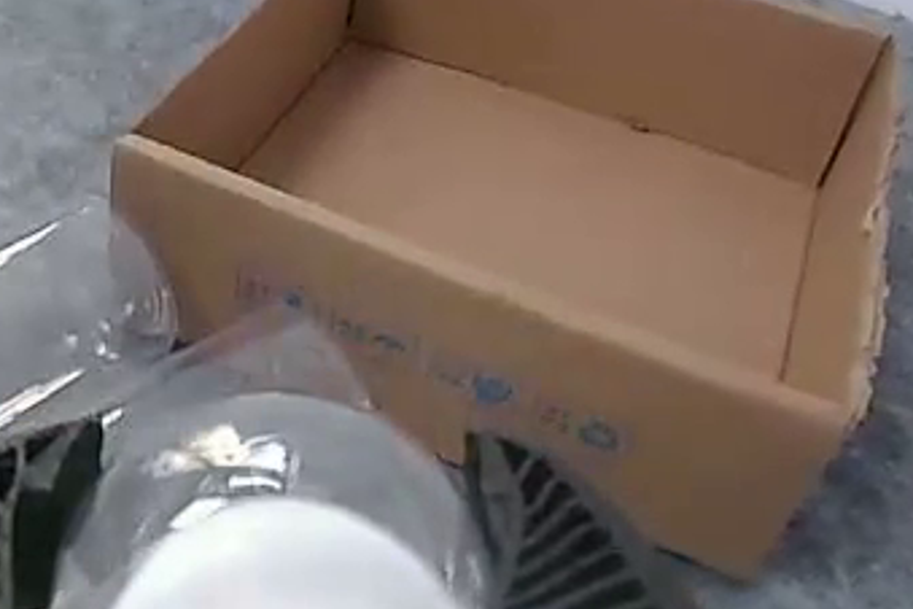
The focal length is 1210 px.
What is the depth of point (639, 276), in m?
0.322
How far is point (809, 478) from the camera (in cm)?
22.9
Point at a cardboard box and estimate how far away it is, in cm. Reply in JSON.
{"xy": [569, 184], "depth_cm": 34.9}
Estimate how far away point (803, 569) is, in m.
0.257
